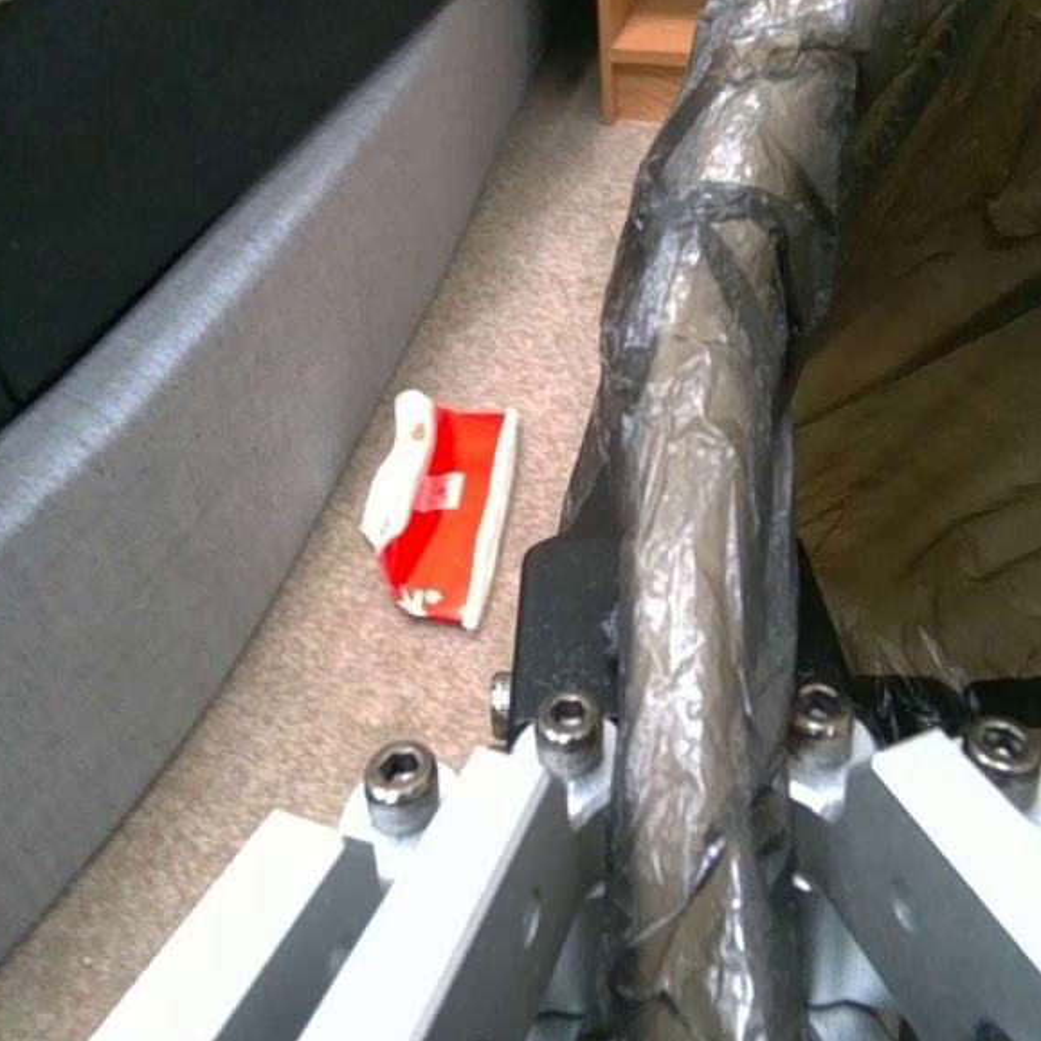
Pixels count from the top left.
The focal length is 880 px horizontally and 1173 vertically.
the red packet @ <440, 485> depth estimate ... 63.9 centimeters.
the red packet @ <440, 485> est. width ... 9.9 centimeters.
